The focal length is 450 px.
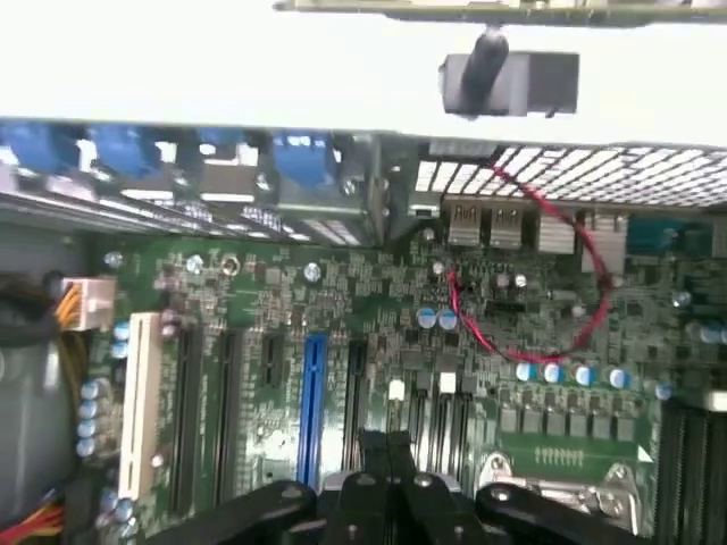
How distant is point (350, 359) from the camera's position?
0.207 meters

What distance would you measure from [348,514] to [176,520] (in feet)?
0.589

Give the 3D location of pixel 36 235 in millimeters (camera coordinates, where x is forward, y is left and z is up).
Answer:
(194, 143, 19)

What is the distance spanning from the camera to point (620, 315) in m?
0.205

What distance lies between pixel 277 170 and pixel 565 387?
0.170 m

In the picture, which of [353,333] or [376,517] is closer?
[376,517]

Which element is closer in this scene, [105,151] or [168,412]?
[105,151]

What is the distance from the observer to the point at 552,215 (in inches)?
7.09

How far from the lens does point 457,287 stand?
0.687 ft

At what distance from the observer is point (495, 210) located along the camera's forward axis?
0.189 meters

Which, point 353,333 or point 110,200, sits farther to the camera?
point 353,333

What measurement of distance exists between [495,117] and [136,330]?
19.6 cm

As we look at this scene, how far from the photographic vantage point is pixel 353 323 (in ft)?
0.700

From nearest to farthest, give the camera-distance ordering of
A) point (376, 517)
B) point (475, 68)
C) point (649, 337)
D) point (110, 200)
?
1. point (475, 68)
2. point (376, 517)
3. point (110, 200)
4. point (649, 337)

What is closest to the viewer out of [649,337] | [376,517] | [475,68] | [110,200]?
[475,68]

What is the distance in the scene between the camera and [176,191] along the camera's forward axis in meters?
0.109

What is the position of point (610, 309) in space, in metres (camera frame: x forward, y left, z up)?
(0.205, -0.115, -0.015)

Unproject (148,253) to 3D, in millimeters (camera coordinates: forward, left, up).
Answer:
(221, 106, 12)

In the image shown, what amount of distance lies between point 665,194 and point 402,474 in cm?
12.9

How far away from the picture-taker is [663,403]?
20.2 cm

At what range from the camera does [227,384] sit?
214 mm

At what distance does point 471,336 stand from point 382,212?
0.087 m

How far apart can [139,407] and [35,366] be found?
0.159ft
